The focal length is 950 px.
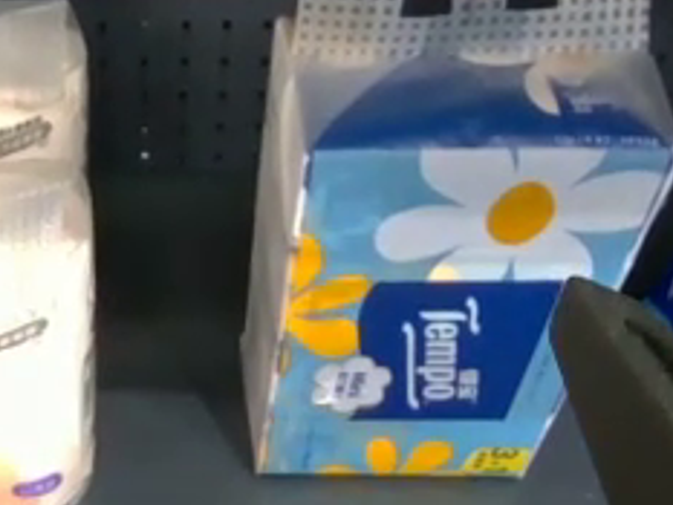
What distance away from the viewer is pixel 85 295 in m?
0.37

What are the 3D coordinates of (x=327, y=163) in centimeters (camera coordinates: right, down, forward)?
(-0.4, -3.1, 35.0)

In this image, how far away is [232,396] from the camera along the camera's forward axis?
1.665ft

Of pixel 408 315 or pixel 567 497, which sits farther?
pixel 567 497

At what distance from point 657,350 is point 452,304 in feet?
0.93

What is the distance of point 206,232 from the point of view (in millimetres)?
593

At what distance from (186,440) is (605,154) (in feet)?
0.78

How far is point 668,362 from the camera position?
119mm

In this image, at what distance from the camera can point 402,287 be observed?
1.294 feet

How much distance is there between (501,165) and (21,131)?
0.723 feet

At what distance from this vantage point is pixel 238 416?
0.50 m

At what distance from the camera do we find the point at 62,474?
42.1 centimetres

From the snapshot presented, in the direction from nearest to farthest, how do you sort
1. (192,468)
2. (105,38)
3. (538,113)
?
(538,113), (192,468), (105,38)

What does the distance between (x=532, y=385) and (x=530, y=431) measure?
0.03 meters

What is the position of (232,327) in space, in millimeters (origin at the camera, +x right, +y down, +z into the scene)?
(-59, 43, 543)

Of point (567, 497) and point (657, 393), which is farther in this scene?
point (567, 497)

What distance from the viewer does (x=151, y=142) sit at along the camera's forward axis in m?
0.62
